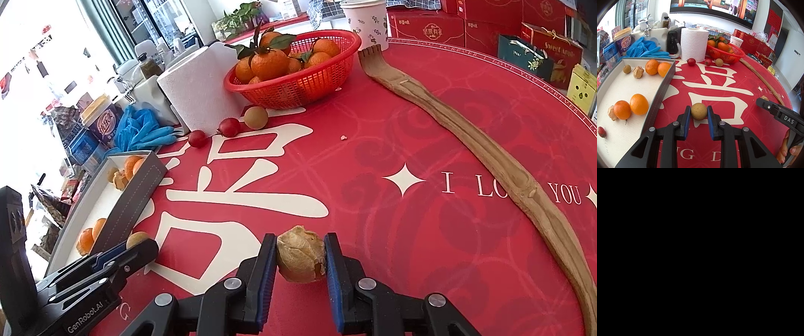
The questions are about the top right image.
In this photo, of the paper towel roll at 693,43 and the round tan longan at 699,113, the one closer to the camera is the round tan longan.
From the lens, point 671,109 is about 12.8cm away.
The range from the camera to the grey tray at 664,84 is 13.0cm.
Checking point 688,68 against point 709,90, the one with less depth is point 709,90.
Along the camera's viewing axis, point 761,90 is 19.6cm out.
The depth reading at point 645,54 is 17.5cm.
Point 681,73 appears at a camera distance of 19.1cm.
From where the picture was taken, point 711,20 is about 124.0cm away.
